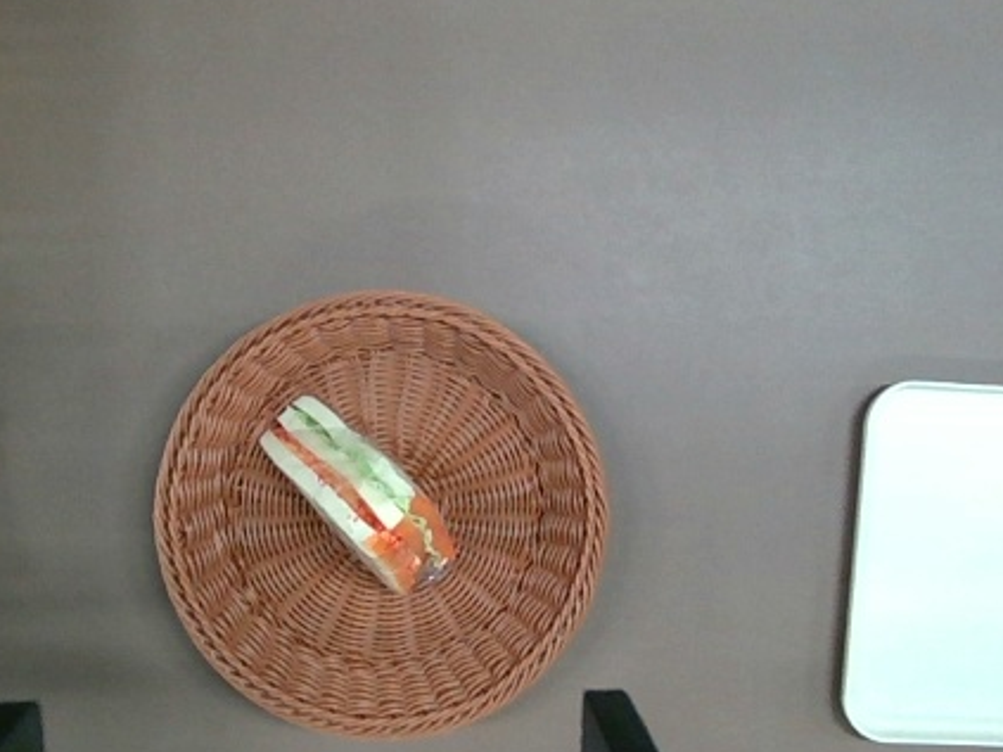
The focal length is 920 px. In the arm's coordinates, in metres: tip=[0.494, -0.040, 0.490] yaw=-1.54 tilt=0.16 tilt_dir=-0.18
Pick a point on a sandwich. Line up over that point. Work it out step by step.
Sandwich: pixel (356, 494)
Spot straight below the gripper: (394, 480)
Gap right in the image ≈ -0.022 m
Gap up in the image ≈ -0.007 m
Image right, in the arm's axes = (cos(yaw), sin(yaw)) = (cos(-1.54), sin(-1.54)) = (0.031, -1.000)
Image up, in the arm's axes = (-sin(yaw), cos(yaw)) = (1.000, 0.031)
Move = gap right × image right + gap up × image up = -0.022 × (0.031, -1.000) + (-0.007) × (1.000, 0.031) = (-0.008, 0.022) m
Goal = tip + move = (0.494, -0.040) + (-0.008, 0.022) = (0.486, -0.018) m
Distance to move = √((-0.008)² + 0.022²) = 0.023 m
Lined up before the move (within 0.02 m)? 0.023 ≥ 0.02, so no
